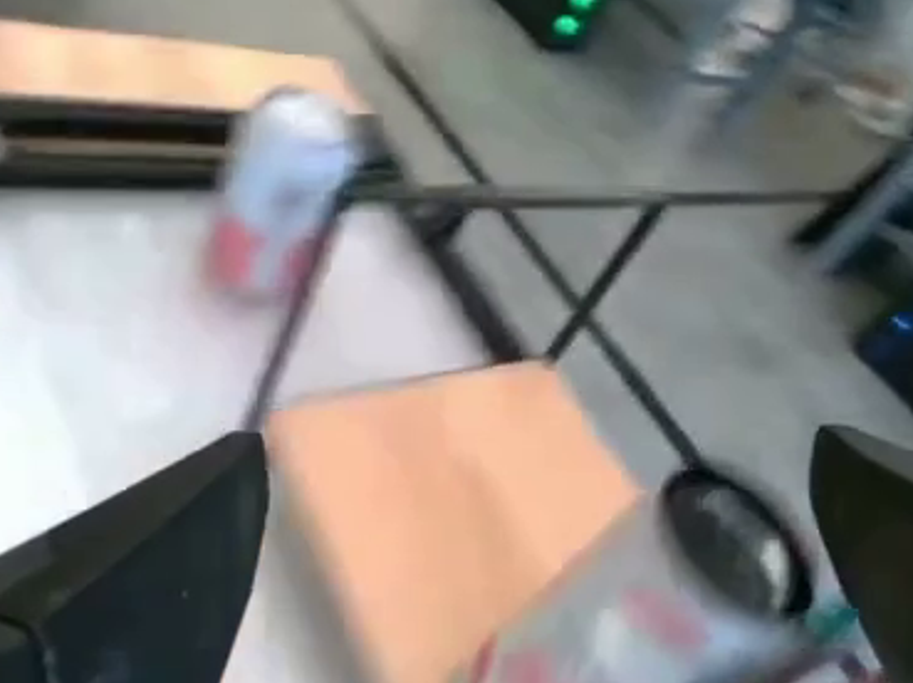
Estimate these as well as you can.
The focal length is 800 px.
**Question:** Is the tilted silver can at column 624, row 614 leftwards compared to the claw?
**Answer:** no

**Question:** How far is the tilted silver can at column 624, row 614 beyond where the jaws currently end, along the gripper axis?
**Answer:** ~10.0 cm

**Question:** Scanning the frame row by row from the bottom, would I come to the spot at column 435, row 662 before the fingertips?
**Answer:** yes

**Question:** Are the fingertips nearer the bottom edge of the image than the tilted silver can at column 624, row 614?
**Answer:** no

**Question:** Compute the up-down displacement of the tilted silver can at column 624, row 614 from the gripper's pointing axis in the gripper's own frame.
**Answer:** down by 10.4 cm

